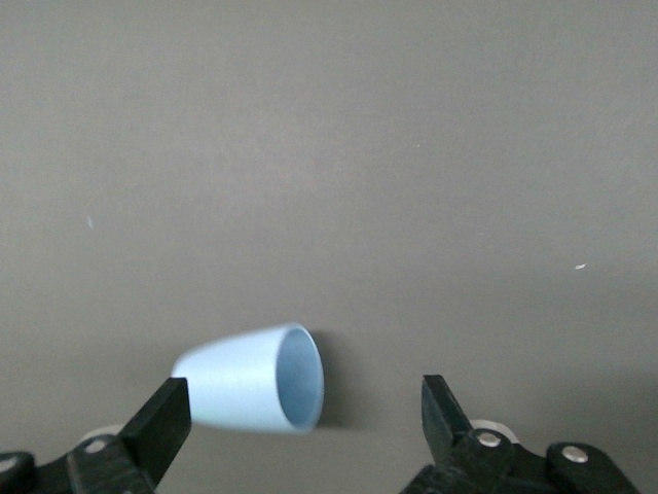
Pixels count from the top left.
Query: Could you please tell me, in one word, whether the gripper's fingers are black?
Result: Yes
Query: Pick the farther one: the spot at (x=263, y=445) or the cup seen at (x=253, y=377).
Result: The spot at (x=263, y=445).
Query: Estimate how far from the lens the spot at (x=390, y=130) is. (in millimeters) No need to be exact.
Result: About 327 millimetres.
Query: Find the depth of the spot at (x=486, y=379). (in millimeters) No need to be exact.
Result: About 309 millimetres.
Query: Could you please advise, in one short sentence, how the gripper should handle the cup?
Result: Please hold it gently by its outer sides so it isn't crushed.
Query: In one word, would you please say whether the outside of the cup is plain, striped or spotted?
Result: Plain
